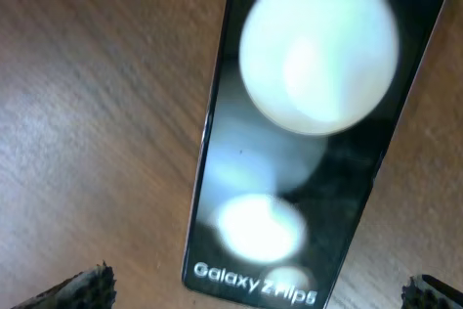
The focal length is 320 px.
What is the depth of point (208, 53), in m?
0.126
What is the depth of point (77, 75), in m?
0.134
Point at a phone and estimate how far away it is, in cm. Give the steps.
Pixel: (320, 57)
Opposite edges: (206, 120), (380, 161)
Span in the image = √((380 − 206)² + (161 − 120)²) = 179 px
True span ≈ 7.1 cm
Distance = focal length × true span ÷ span in the image = 320 × 7.1 ÷ 179 = 12.7 cm
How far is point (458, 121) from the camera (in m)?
0.123
